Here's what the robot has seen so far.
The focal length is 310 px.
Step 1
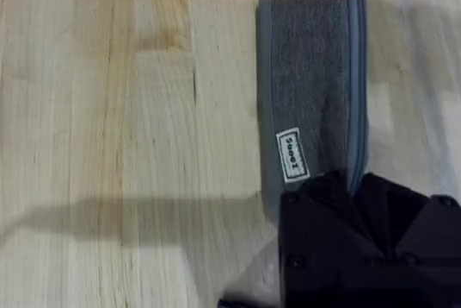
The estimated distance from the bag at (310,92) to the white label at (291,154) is two inches.
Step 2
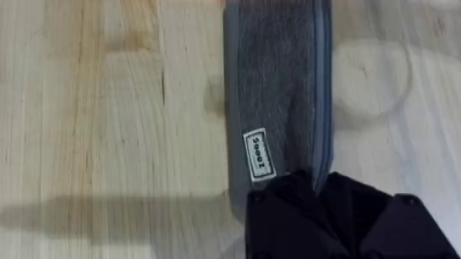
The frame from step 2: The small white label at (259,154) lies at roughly nine inches from the camera.
